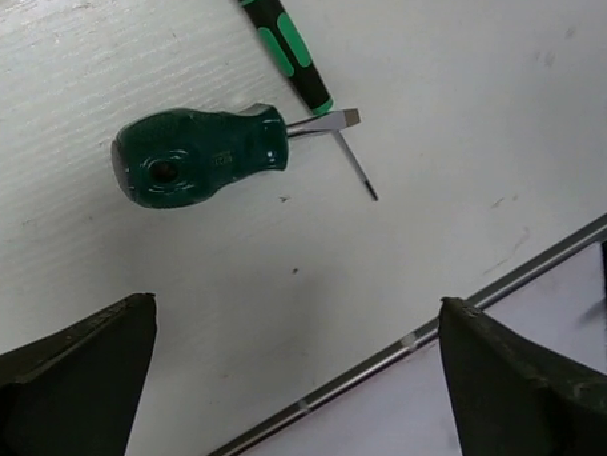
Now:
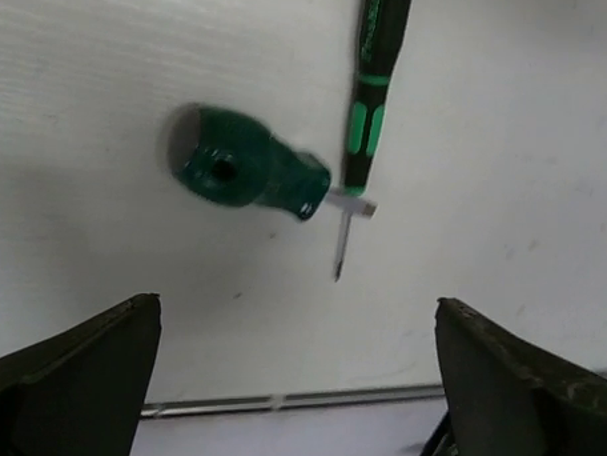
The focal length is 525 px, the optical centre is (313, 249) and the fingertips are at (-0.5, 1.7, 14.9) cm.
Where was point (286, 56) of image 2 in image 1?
[167, 34]
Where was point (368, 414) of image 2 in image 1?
[511, 306]
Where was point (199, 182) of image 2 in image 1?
[160, 196]
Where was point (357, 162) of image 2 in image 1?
[304, 80]
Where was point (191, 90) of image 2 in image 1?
[113, 124]
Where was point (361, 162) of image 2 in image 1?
[307, 77]
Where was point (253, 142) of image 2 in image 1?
[175, 129]
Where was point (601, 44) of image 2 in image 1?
out of view
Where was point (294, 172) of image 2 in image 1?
[238, 130]
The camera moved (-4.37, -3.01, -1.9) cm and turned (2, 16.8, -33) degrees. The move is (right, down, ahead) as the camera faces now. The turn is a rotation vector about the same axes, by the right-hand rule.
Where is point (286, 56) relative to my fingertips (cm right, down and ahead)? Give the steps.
Match in image 1: (167, 34)
Lens distortion: small
With the camera's turn undone = (167, 34) rotated by (-2, -16.8, 33) degrees = (151, -57)
Parallax in x = 151 - 286 = -135 px
Pixels from centre = 151 - 313 = -162 px
Depth = (focal length × move right - pixels from centre × move ahead) / parallax = (525 × (-4.37) - (-162) × (-1.9)) / (-135) = (-2294.25 - 307.8) / (-135) = -2602.05 / (-135) = 19.3 cm
Right of the camera = (x - centre x) × depth / focal length = (286 - 313) × 19.3 / 525 = -1.0 cm
Down from the camera = (y - centre y) × depth / focal length = (56 - 249) × 19.3 / 525 = -7.1 cm
From the fingertips = (right, down, depth) - fingertips = (-1.0, -7.1, 19.3) - (-0.5, 1.7, 14.9) = (-0.5, -8.8, 4.4) cm
If I closed now, would that point be between the fingertips? no
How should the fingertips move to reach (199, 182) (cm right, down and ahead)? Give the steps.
Match in image 1: (160, 196)
Lens distortion: small
With the camera's turn undone = (160, 196) rotated by (-2, -16.8, 33) degrees = (41, 78)
Parallax in x = 41 - 199 = -158 px
Pixels from centre = 41 - 313 = -272 px
Depth = (focal length × move right - pixels from centre × move ahead) / parallax = (525 × (-4.37) - (-272) × (-1.9)) / (-158) = (-2294.25 - 516.8) / (-158) = -2811.05 / (-158) = 17.8 cm
Right of the camera = (x - centre x) × depth / focal length = (199 - 313) × 17.8 / 525 = -3.9 cm
Down from the camera = (y - centre y) × depth / focal length = (182 - 249) × 17.8 / 525 = -2.3 cm
From the fingertips = (right, down, depth) - fingertips = (-3.9, -2.3, 17.8) - (-0.5, 1.7, 14.9) = (-3.4, -4.0, 2.9) cm
If I closed now, would that point be between the fingertips? no
